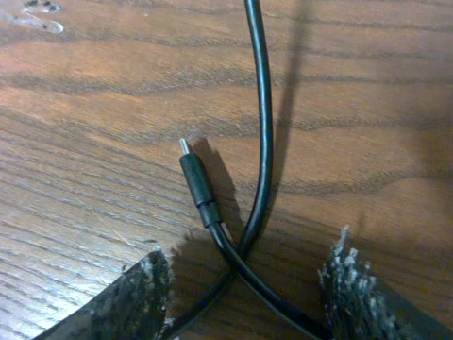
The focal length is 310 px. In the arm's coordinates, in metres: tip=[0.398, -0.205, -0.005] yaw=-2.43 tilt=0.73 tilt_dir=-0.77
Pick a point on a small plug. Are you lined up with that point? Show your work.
Small plug: pixel (194, 170)
Where the gripper would land if it went straight down: (239, 280)
Offset right in the picture ≈ -0.016 m
Offset up in the picture ≈ 0.036 m
Picture right, in the arm's axes = (cos(yaw), sin(yaw)) = (cos(-2.43), sin(-2.43)) = (-0.757, -0.653)
Picture up, in the arm's axes = (-sin(yaw), cos(yaw)) = (0.653, -0.757)
Move = offset right × picture right + offset up × picture up = -0.016 × (-0.757, -0.653) + 0.036 × (0.653, -0.757) = (0.036, -0.017) m
Target = tip + move = (0.398, -0.205) + (0.036, -0.017) = (0.434, -0.222) m
Length of the move = √(0.036² + (-0.017)²) = 0.040 m
Lined up (within 0.02 m)? 0.040 ≥ 0.02, so no
